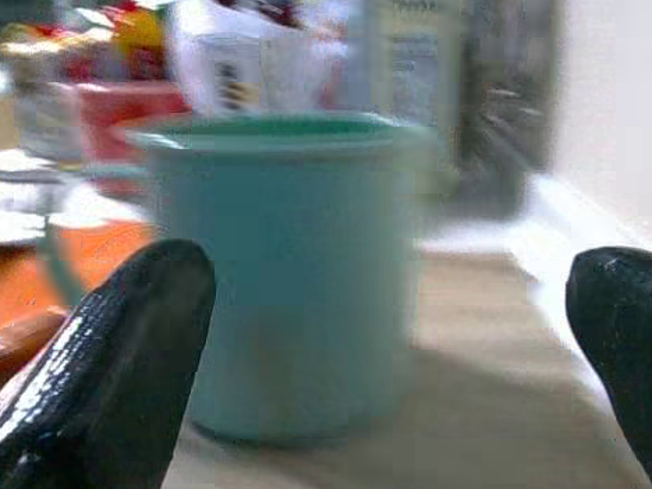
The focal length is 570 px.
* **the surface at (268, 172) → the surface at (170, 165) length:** 24 millimeters
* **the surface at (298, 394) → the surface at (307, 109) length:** 278 millimeters
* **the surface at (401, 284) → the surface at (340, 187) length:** 41 millimeters
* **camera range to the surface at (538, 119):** 369 millimeters
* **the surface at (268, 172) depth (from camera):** 128 millimeters
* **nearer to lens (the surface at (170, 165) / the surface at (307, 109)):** the surface at (170, 165)
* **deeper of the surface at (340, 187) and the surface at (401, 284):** the surface at (401, 284)
